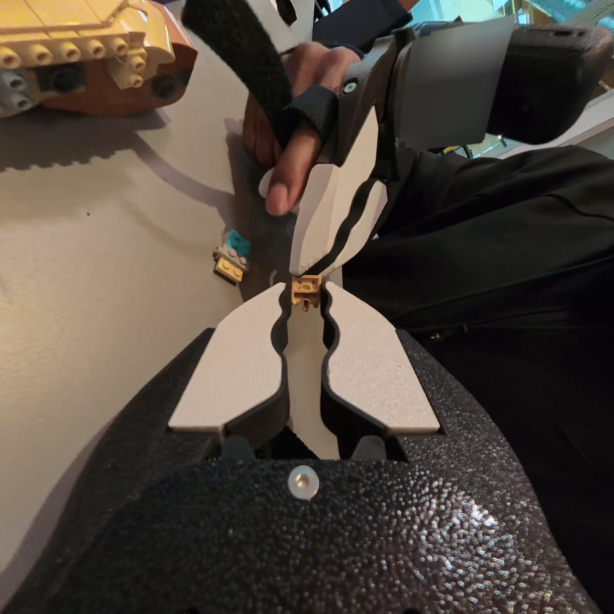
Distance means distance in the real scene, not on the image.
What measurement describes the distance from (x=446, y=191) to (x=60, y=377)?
1.383ft

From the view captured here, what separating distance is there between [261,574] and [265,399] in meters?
0.03

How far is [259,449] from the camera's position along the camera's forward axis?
5.39 inches

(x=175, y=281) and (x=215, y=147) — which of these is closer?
(x=175, y=281)

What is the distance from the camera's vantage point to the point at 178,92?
0.14 metres

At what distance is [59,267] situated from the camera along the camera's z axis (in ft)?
0.32

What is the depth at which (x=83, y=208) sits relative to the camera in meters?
0.11

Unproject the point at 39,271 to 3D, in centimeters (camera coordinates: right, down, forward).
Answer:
(-9.5, -1.3, 9.1)

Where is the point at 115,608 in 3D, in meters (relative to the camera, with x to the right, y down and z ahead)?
(-0.027, 0.042, 0.036)

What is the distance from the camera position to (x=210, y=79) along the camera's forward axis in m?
0.21

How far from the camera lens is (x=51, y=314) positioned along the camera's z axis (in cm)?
9.0

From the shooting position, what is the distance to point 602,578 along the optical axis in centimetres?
16.7

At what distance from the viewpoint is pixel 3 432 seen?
7.5 centimetres

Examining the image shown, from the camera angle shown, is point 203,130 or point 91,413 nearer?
point 91,413

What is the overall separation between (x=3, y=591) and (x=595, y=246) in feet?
1.33

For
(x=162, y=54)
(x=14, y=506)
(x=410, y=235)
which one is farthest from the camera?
(x=410, y=235)

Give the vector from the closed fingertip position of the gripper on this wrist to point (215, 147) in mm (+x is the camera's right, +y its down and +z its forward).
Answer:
(-65, -103, 42)

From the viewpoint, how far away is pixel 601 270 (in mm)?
223

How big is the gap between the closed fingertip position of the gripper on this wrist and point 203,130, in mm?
139

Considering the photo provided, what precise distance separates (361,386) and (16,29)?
0.13 m

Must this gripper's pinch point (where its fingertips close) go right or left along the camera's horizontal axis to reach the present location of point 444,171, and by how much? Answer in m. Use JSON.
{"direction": "right", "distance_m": 0.191}

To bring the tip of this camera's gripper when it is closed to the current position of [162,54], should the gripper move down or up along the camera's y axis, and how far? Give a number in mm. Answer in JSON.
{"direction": "up", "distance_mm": 93}

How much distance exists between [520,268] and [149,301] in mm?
318

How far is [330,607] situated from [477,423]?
49 mm

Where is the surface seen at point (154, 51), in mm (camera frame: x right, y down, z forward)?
(-61, -101, 102)

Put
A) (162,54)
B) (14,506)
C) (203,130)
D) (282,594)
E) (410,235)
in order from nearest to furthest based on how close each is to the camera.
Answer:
(282,594)
(14,506)
(162,54)
(203,130)
(410,235)
